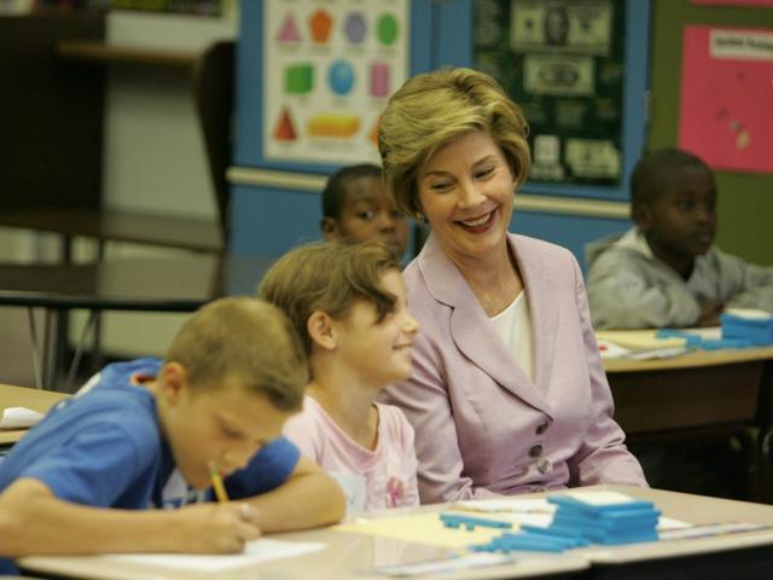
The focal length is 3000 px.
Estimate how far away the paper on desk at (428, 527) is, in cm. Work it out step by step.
Endpoints: (337, 528), (499, 534)
Physical span ≈ 22.9 cm
Span in the image = √((499 - 337)² + (534 - 528)²) = 162 px
Distance = focal length × physical span / span in the image = 3000 × 22.9 / 162 = 424.1 cm
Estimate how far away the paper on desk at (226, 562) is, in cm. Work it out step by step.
Endpoints: (125, 562), (319, 543)
Physical span ≈ 24.1 cm
Span in the image = √((319 - 125)² + (562 - 543)²) = 195 px
Distance = focal length × physical span / span in the image = 3000 × 24.1 / 195 = 370.8 cm
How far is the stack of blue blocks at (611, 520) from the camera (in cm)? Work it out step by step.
Endpoints: (553, 518), (658, 524)
Physical span ≈ 14.2 cm
Span in the image = √((658 - 553)² + (524 - 518)²) = 105 px
Distance = focal length × physical span / span in the image = 3000 × 14.2 / 105 = 405.7 cm
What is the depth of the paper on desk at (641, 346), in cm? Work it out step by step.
Endpoints: (598, 345), (686, 345)
Physical span ≈ 21.7 cm
Span in the image = 686 - 598 = 88 px
Distance = focal length × physical span / span in the image = 3000 × 21.7 / 88 = 739.8 cm
